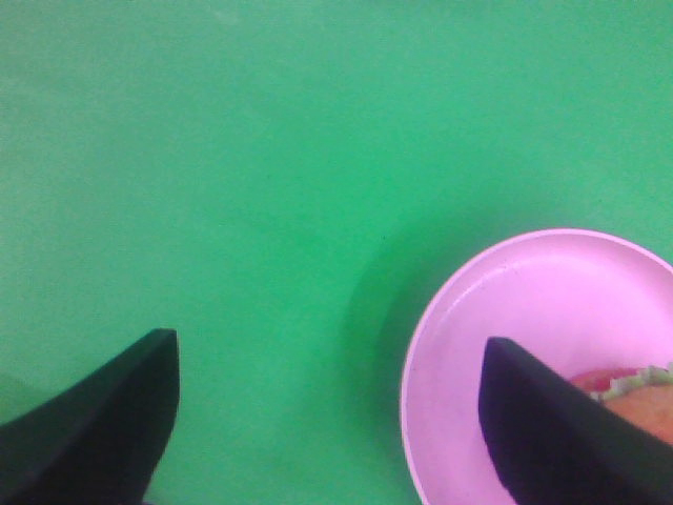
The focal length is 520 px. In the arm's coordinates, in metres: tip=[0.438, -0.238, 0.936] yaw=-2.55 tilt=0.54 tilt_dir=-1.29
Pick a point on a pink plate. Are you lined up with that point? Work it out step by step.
Pink plate: at (526, 317)
Going straight down, the gripper lands at: (270, 333)
Gap right in the picture ≈ 0.152 m
Gap up in the picture ≈ 0.009 m
Picture right, in the arm's axes = (cos(yaw), sin(yaw)) = (cos(-2.55), sin(-2.55)) = (-0.830, -0.558)
Picture up, in the arm's axes = (-sin(yaw), cos(yaw)) = (0.558, -0.830)
Move = gap right × picture right + gap up × picture up = 0.152 × (-0.830, -0.558) + 0.009 × (0.558, -0.830) = (-0.121, -0.092) m
New position = tip + move = (0.438, -0.238) + (-0.121, -0.092) = (0.317, -0.330) m
Distance to move = √((-0.121)² + (-0.092)²) = 0.152 m
Lined up (within 0.02 m)? 0.152 ≥ 0.02, so no
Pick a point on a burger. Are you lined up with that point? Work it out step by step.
Burger: at (631, 392)
Going straight down, the gripper lands at: (270, 333)
Gap right in the picture ≈ 0.171 m
Gap up in the picture ≈ -0.027 m
Picture right, in the arm's axes = (cos(yaw), sin(yaw)) = (cos(-2.55), sin(-2.55)) = (-0.830, -0.558)
Picture up, in the arm's axes = (-sin(yaw), cos(yaw)) = (0.558, -0.830)
Move = gap right × picture right + gap up × picture up = 0.171 × (-0.830, -0.558) + (-0.027) × (0.558, -0.830) = (-0.157, -0.073) m
New position = tip + move = (0.438, -0.238) + (-0.157, -0.073) = (0.281, -0.311) m
Distance to move = √((-0.157)² + (-0.073)²) = 0.173 m
Lined up (within 0.02 m)? 0.173 ≥ 0.02, so no
